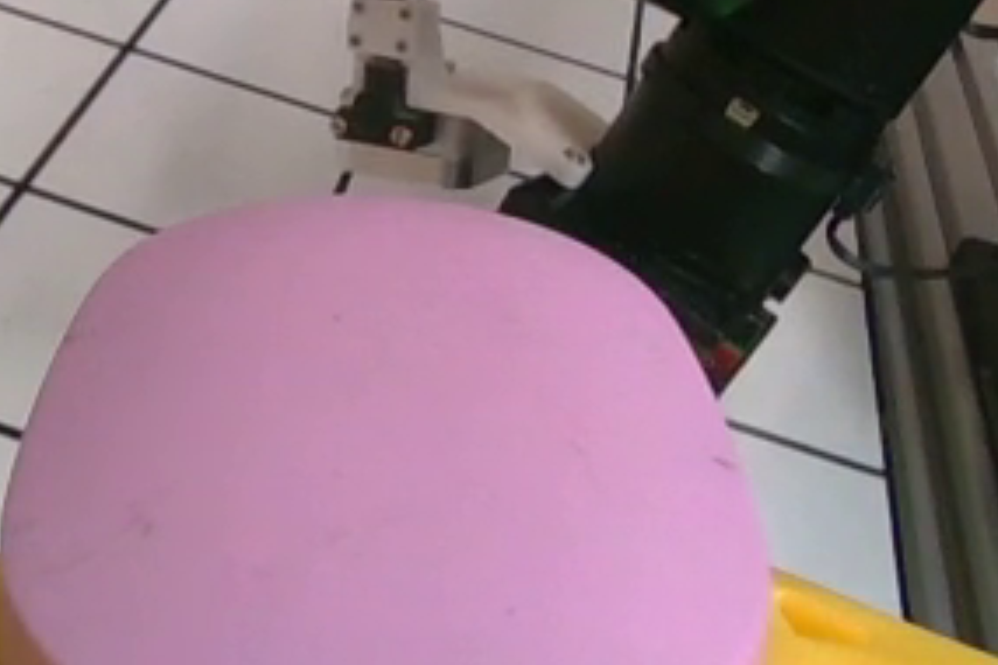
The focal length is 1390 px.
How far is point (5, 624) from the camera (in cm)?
6.5
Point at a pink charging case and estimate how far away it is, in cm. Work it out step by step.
Pixel: (383, 554)
Edge pixels: (5, 586), (768, 586)
Size in the image = 768 − 5 = 763 px
True size ≈ 3.6 cm
Depth = focal length × true size ÷ size in the image = 1390 × 3.6 ÷ 763 = 6.6 cm
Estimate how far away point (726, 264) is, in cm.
33.5
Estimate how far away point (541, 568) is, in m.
0.066
